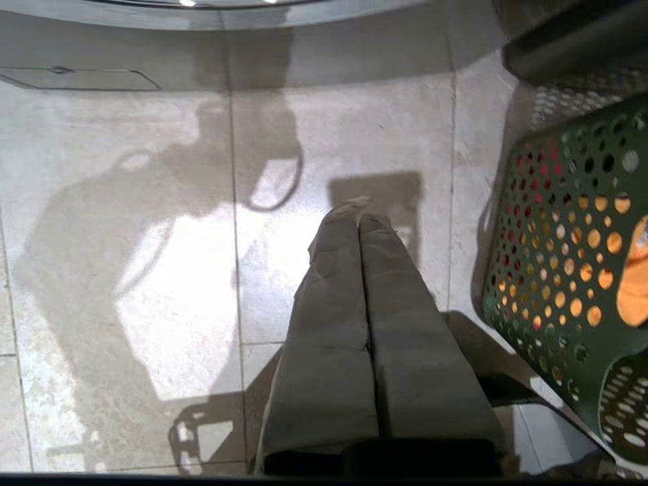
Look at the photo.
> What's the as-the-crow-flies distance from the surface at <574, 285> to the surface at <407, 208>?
They're about 28.5 cm apart.
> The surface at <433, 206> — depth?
73.0 cm, roughly.
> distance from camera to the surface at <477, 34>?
Roughly 46.0 cm from the viewpoint.
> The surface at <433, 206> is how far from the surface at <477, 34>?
Looks like 31.3 cm.
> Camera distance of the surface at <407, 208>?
It's 72.6 cm away.
